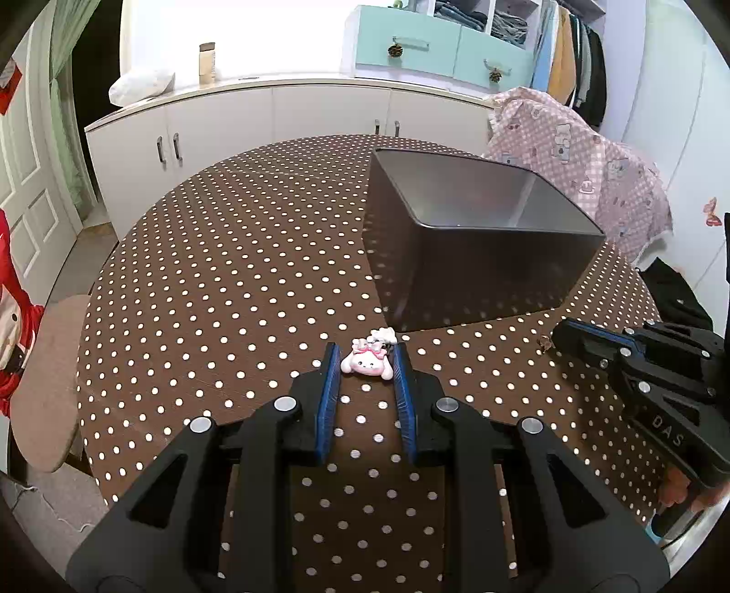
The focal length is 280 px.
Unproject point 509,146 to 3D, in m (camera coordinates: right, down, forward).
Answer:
(0.534, -0.510, 0.869)

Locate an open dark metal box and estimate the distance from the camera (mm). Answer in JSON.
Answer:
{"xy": [484, 269], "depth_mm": 124}

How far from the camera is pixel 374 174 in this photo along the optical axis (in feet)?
0.512

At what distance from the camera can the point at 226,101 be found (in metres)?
0.659

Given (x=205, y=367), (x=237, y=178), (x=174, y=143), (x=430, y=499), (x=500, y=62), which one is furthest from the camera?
(x=500, y=62)

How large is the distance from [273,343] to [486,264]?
110 mm

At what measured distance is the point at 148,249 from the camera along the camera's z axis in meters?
0.173

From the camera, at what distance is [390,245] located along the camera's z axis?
13.6cm

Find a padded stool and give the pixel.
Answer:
(46, 379)

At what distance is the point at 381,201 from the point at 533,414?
14.0 centimetres

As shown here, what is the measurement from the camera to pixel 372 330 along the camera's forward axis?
14.8cm

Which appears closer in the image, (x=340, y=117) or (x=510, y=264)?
(x=510, y=264)

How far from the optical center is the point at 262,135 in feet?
2.535

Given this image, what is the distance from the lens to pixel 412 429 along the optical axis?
0.072 meters

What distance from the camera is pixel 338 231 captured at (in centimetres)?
20.7

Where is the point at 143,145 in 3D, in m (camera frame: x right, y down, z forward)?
(-0.766, -0.470, 0.649)

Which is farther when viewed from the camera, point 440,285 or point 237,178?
point 237,178

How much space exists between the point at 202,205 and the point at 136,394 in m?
0.180

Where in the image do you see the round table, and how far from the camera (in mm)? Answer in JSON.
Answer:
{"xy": [228, 255], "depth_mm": 177}

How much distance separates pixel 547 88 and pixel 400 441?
129.4 cm

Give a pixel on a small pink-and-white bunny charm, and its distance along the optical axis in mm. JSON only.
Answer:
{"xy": [365, 363], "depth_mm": 126}
